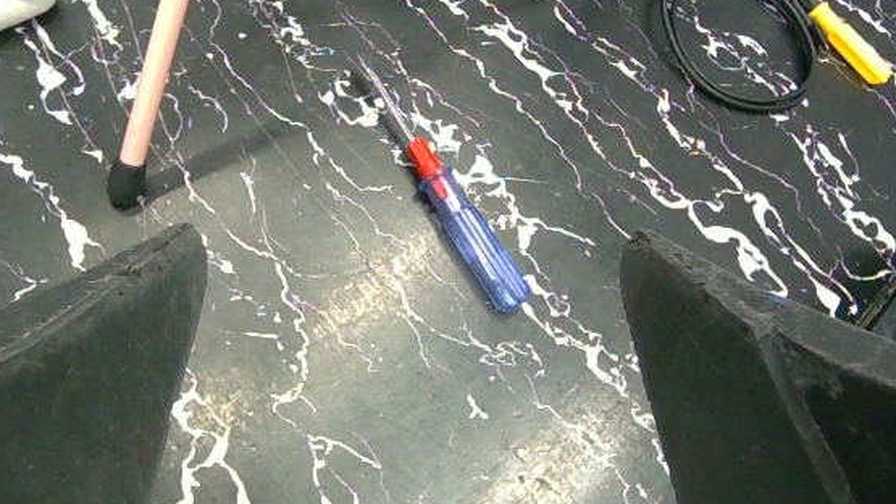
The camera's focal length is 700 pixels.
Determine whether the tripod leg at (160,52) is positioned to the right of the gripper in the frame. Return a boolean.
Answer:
false
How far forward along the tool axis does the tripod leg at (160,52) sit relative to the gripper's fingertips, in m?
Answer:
0.189 m
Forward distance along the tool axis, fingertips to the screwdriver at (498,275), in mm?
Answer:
130 mm
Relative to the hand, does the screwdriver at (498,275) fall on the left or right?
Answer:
right
